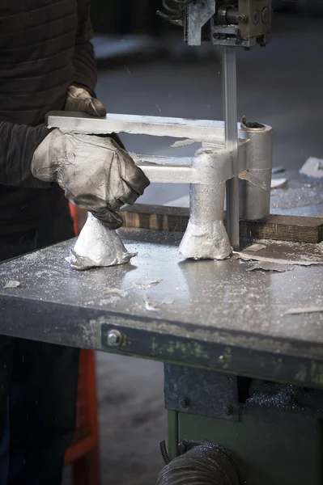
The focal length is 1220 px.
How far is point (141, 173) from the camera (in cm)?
164.0
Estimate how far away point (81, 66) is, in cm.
207.1
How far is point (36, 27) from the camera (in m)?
1.851
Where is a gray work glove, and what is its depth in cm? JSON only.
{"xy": [90, 173], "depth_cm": 161.3}
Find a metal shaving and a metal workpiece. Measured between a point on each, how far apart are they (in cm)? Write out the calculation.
Metal shaving: pixel (270, 267), depth ≈ 164.7 cm
Metal workpiece: pixel (201, 166), depth ≈ 166.0 cm
Gap across the image ≈ 16.6 cm
Depth gap = 166.0 - 164.7 = 1.3 cm
Straight-line distance = √(gap across the image² + depth gap²) = √(16.6² + 1.3²) = 16.7 cm
